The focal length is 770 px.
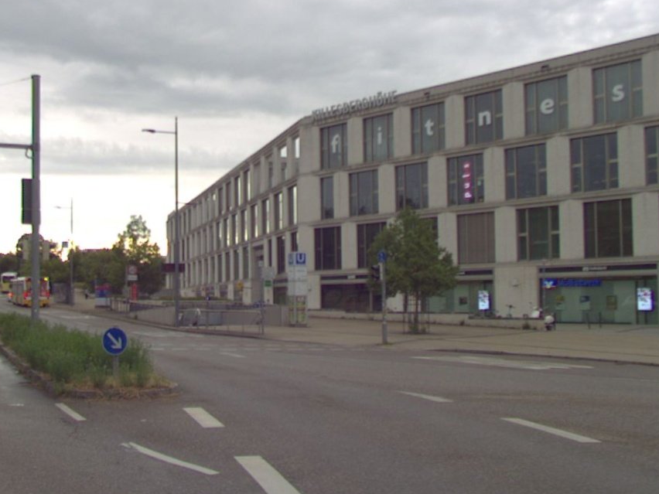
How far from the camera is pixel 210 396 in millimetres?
12033

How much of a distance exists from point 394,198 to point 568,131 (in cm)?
1292

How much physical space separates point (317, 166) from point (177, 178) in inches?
1034

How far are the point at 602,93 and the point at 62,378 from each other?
45.5 m

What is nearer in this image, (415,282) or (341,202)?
(415,282)

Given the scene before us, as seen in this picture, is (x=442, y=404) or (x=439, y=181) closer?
(x=442, y=404)

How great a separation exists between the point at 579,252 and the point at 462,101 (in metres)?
13.0

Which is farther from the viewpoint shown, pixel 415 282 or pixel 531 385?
pixel 415 282

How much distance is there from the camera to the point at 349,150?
2411 inches

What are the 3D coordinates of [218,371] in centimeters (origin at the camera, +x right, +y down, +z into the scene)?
(-249, 269, 1696)

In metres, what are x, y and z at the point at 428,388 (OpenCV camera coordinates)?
(1.67, 2.40, 13.89)

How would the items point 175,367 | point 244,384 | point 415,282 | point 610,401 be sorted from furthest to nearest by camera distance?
point 415,282 → point 175,367 → point 244,384 → point 610,401

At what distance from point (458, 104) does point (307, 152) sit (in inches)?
526

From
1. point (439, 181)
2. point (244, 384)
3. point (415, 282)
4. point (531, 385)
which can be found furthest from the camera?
point (439, 181)

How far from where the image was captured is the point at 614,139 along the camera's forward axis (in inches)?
1944

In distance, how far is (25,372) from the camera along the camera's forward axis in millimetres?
14226

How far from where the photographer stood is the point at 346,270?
60785 millimetres

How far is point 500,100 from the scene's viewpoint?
53.9 m

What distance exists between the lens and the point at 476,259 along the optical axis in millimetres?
54741

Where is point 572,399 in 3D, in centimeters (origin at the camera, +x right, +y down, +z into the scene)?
(380, 238, 1309)

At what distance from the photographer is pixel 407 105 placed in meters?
58.1

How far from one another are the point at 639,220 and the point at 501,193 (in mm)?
8604

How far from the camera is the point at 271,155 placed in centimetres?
7170
